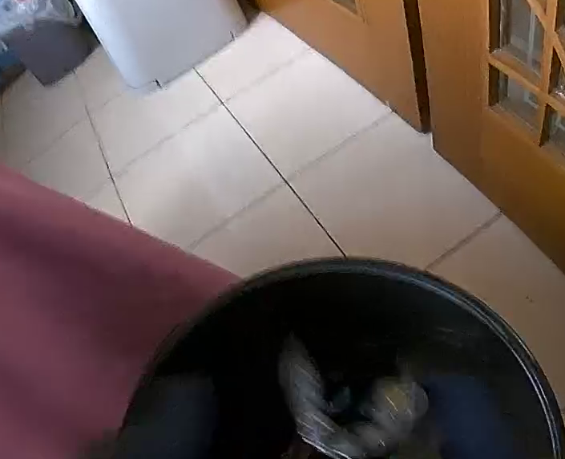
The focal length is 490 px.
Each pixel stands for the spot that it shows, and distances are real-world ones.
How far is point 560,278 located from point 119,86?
3.806 ft

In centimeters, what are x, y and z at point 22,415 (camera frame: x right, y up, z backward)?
(-12.5, -8.5, -19.9)

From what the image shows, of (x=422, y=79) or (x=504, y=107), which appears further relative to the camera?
(x=422, y=79)

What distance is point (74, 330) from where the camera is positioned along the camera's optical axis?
0.937ft

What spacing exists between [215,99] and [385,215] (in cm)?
51.7

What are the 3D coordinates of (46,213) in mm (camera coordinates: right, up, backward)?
(-145, 11, -278)

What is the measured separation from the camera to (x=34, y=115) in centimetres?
136.6

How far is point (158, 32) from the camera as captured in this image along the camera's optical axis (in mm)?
1091

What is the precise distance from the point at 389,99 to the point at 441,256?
32.6 centimetres

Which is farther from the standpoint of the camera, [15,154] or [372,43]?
[15,154]

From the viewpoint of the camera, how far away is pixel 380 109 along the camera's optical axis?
927 mm

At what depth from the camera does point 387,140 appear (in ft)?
2.90

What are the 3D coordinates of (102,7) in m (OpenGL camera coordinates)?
(-0.414, 0.504, -0.990)

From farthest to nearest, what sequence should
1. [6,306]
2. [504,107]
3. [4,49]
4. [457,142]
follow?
[4,49] > [457,142] > [504,107] > [6,306]

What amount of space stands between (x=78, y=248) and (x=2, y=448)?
0.15m

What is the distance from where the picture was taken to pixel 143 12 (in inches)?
40.84

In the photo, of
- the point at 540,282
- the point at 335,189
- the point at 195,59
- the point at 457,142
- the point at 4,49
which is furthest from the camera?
the point at 4,49

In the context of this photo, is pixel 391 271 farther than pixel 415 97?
No

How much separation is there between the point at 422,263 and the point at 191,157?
0.54 m

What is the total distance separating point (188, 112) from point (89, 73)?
50.5cm

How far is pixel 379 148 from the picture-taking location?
34.59 inches

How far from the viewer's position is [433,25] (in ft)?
1.96

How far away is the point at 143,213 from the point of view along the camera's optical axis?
981mm
